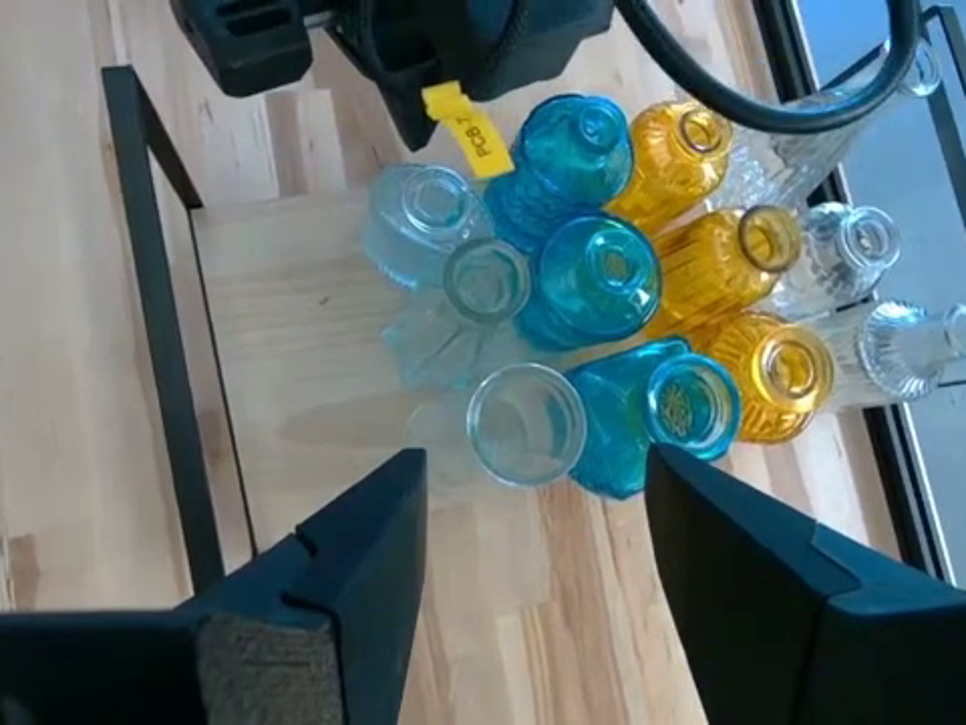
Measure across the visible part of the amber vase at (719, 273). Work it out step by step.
True span ≈ 5.2 cm
Endpoints: (696, 221), (737, 311)
Span in the image = √((737 - 696)² + (311 - 221)²) = 99 px
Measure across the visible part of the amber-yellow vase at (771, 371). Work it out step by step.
True span ≈ 6.7 cm
Endpoints: (742, 312), (800, 429)
Span in the image = √((800 - 742)² + (429 - 312)²) = 131 px
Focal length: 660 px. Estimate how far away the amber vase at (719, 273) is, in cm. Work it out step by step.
Distance = focal length × true span / span in the image = 660 × 5.2 / 99 = 34.7 cm
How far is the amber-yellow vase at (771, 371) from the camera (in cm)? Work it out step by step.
Distance = focal length × true span / span in the image = 660 × 6.7 / 131 = 33.8 cm
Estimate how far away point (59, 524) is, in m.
0.368
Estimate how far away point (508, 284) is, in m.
0.276
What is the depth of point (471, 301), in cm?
27.2
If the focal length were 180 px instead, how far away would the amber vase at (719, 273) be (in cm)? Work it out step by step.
Distance = focal length × true span / span in the image = 180 × 5.2 / 99 = 9.5 cm
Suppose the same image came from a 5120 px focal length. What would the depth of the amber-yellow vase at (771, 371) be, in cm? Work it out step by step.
Distance = focal length × true span / span in the image = 5120 × 6.7 / 131 = 261.9 cm
